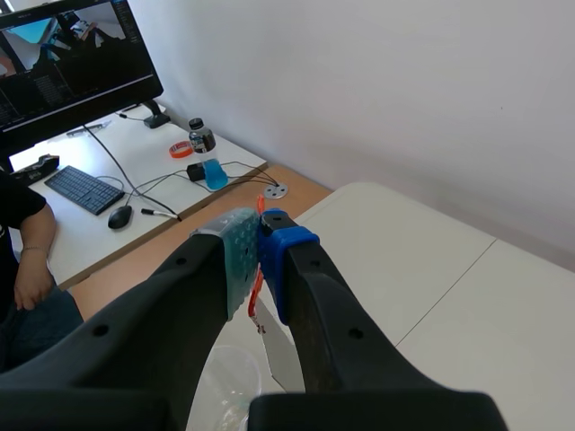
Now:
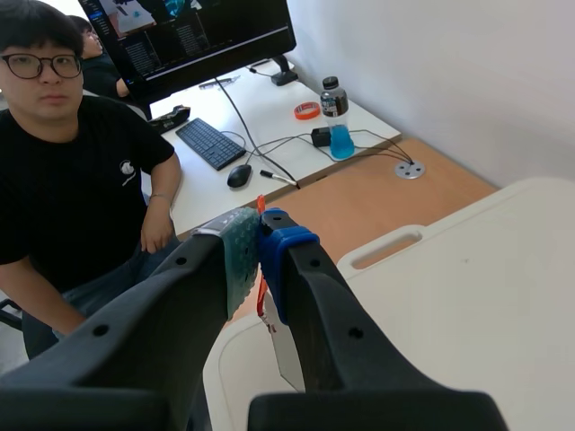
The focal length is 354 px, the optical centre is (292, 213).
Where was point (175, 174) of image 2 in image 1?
[49, 225]
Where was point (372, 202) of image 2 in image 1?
hidden
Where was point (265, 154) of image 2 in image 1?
[144, 194]
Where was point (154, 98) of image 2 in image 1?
[15, 149]
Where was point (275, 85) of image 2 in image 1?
[148, 128]
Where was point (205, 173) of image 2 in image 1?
[83, 219]
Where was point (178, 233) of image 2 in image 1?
[59, 283]
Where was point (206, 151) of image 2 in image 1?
[81, 198]
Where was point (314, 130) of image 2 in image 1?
[189, 166]
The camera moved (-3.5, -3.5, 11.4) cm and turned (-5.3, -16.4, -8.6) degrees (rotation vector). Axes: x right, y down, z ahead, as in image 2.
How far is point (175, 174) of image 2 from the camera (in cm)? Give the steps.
Match in image 1: (49, 225)
Lens distortion: small
Without the rotation = (49, 225) rotated by (5.3, 16.4, 8.6) degrees = (179, 168)
Parallax in y = 168 - 174 = -6 px, too small to triangulate
Estimated depth ≈ 107.3 cm
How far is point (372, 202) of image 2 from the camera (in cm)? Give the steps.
Match in image 1: hidden, so can't triangulate
Estimated depth ≈ 85.6 cm
